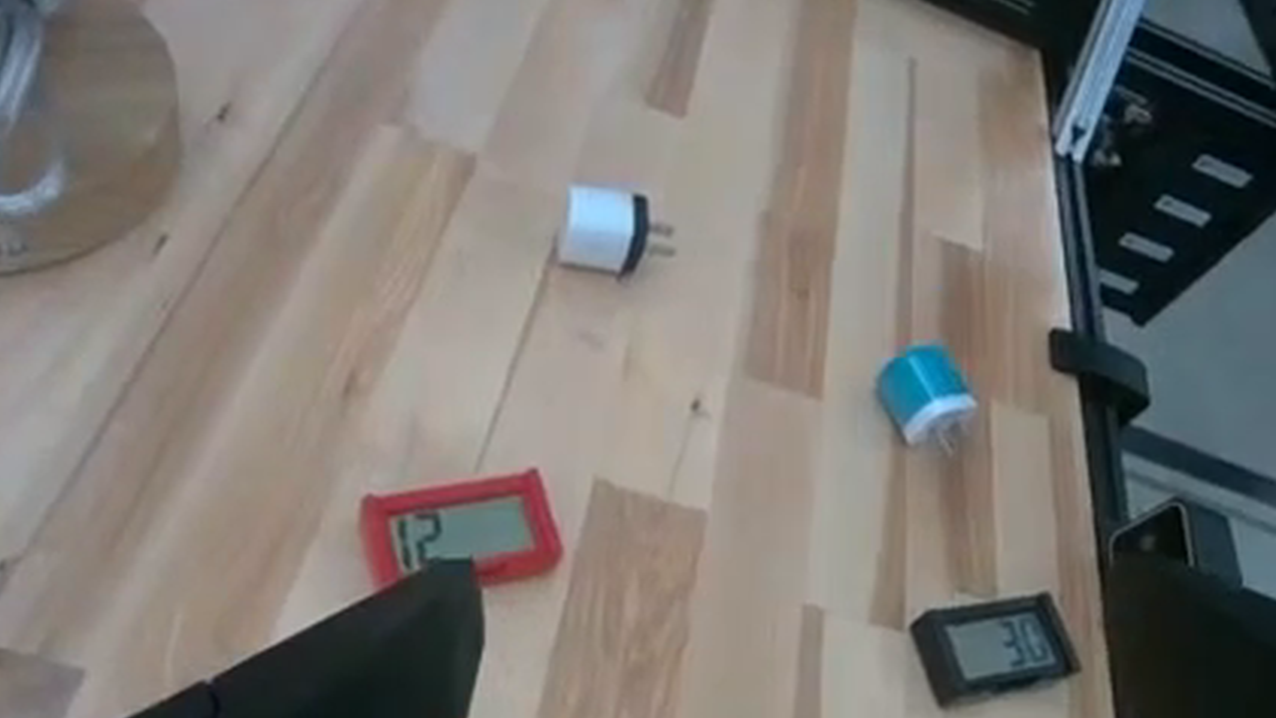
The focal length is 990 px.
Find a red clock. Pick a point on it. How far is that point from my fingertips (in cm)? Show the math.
Where the fingertips would meet: pixel (810, 601), depth ≈ 11.0 cm
Red clock: pixel (480, 522), depth ≈ 34.5 cm
Forward = object depth − fingertip depth = 34.5 − 11.0 = 23.5 cm
Right of the fingertips ≈ -9.4 cm
Down from the fingertips ≈ 1.4 cm
Distance = √(forward² + right² + down²) = √(23.5² + (-9.4)² + 1.4²) = 25.3 cm
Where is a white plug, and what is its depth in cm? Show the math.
Location: (607, 237)
Opposite edges: (612, 270), (625, 192)
Apparent span = √((625 − 612)² + (270 − 192)²) = 79 px
Physical span ≈ 3.4 cm
Depth = focal length × physical span / apparent span = 990 × 3.4 / 79 = 42.6 cm
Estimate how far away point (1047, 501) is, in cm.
46.3
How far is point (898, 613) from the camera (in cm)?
39.9
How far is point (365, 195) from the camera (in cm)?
42.0
